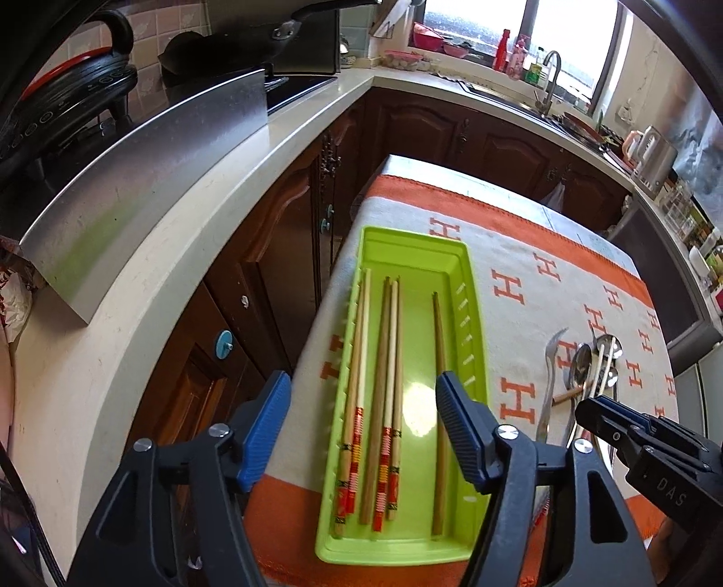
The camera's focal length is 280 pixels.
**Question:** Distance to pixel (368, 167) exceeds distance to pixel (316, 130) by how much?
**Answer:** It's 22.1in farther away.

**Question:** Tell me the distance from the viewpoint to pixel (203, 401).
**Answer:** Maybe 11.6in.

**Question:** Roughly how far is pixel (257, 489) from pixel (509, 156) in the actual scene?
**Answer:** Close to 41.9in.

**Question:** Pixel (238, 464) further away than pixel (509, 156)? (yes/no)
**Answer:** no

**Question:** how far between pixel (316, 130) and pixel (203, 401)
**Answer:** Approximately 16.6in.

**Question:** How far into the scene is pixel (246, 477), counting from the camera?
**Answer:** About 2.4in.

**Question:** What distance is pixel (257, 489) from the camera at?
**Answer:** About 6.9in from the camera.

